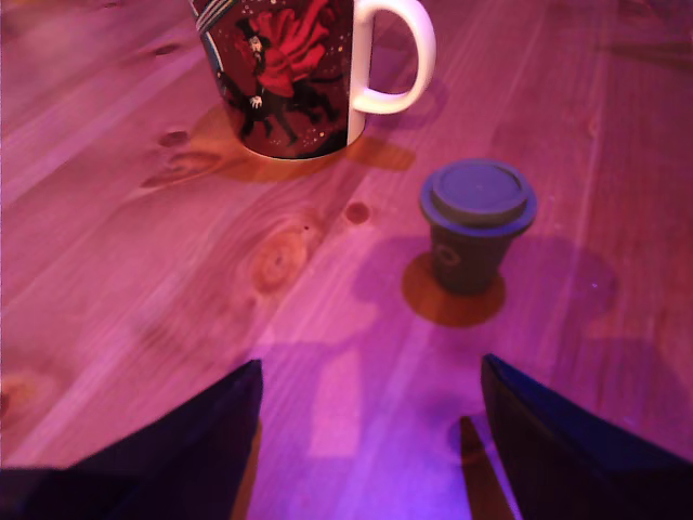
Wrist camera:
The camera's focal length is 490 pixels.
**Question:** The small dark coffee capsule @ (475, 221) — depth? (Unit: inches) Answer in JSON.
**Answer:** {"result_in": 5.7}

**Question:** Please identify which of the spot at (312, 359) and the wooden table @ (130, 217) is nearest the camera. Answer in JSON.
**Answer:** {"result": "spot at (312, 359)"}

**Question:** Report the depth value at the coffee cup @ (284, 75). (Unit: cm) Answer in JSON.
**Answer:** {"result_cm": 20.5}

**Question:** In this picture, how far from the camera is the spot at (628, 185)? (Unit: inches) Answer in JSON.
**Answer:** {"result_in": 8.5}

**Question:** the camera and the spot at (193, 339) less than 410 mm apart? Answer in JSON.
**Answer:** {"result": true}

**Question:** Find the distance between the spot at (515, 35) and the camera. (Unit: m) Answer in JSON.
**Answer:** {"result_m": 0.325}

